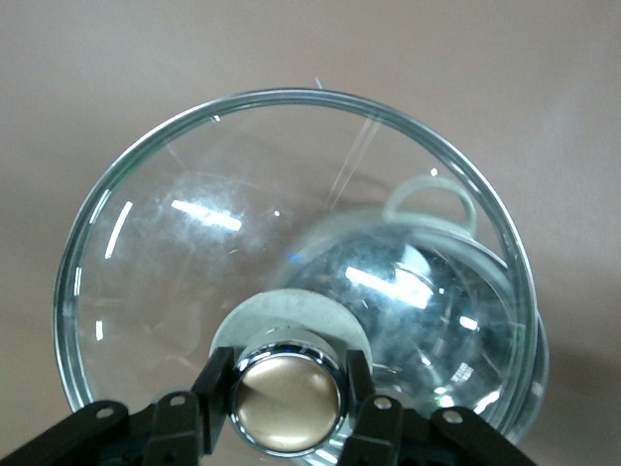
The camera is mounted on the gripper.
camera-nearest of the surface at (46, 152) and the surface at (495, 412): the surface at (495, 412)
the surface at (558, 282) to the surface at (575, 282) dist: 1.8 cm
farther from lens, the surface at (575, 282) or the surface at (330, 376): the surface at (575, 282)
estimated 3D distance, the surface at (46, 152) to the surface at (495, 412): 49.2 cm
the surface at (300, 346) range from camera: 13.5 cm
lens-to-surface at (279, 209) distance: 40.5 cm
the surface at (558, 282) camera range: 41.7 cm
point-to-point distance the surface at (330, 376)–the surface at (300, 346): 1.5 cm
